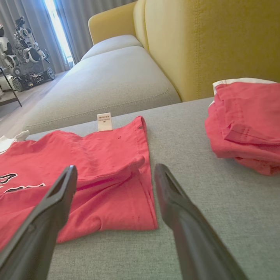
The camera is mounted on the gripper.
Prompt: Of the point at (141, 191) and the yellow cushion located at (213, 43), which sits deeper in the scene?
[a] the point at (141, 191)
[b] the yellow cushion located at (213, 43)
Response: [b]

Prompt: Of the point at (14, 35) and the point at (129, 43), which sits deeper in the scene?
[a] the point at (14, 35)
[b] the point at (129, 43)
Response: [a]

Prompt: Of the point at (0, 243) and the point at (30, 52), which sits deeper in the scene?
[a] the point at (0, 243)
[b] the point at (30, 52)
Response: [b]

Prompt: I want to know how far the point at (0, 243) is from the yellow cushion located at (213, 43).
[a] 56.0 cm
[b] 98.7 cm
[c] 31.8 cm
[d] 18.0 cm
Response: [a]

